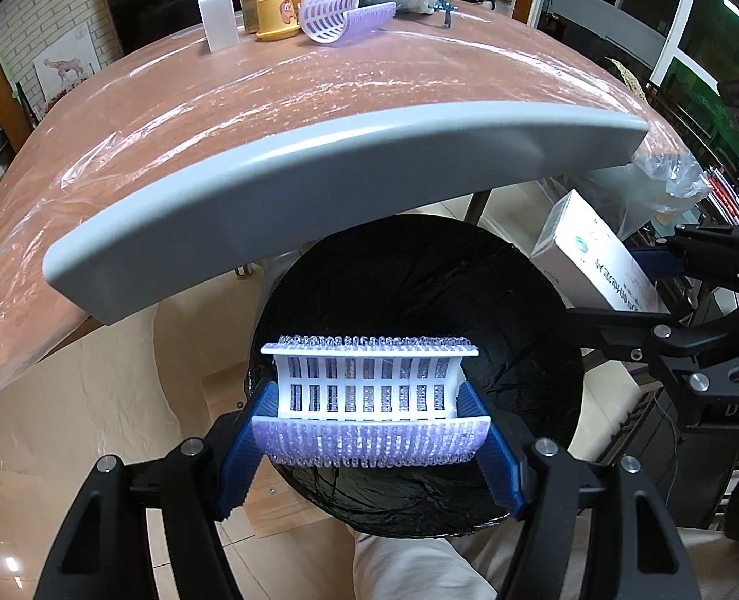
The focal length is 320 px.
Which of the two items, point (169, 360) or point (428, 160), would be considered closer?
point (428, 160)

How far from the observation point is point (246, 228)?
8.3cm

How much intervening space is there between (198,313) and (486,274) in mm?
822

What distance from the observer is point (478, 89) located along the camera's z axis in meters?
0.128

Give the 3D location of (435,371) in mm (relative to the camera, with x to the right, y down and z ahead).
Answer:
(22, 24, 101)

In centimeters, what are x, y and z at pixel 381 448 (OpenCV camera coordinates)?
(0.3, 4.0, 7.9)

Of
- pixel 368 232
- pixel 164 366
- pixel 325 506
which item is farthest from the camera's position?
pixel 164 366

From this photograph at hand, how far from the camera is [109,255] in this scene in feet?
0.207

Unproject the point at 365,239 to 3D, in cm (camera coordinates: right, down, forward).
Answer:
(-0.3, -4.3, 22.4)

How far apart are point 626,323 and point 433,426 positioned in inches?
3.25

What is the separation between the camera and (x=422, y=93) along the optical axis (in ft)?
0.396

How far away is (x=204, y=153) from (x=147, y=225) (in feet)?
0.160

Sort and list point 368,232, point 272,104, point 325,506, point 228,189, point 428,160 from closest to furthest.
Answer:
point 228,189
point 428,160
point 272,104
point 325,506
point 368,232

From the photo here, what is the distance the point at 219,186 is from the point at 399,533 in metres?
0.176

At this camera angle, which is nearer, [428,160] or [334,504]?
[428,160]

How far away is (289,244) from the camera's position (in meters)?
0.097

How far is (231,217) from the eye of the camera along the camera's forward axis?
77 millimetres

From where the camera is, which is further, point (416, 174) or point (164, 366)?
point (164, 366)

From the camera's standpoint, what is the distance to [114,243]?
0.201ft

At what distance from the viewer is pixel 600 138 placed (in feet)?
0.357

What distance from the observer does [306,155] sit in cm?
7.1

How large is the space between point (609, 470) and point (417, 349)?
0.235 feet

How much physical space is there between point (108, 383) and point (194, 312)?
13.38 inches
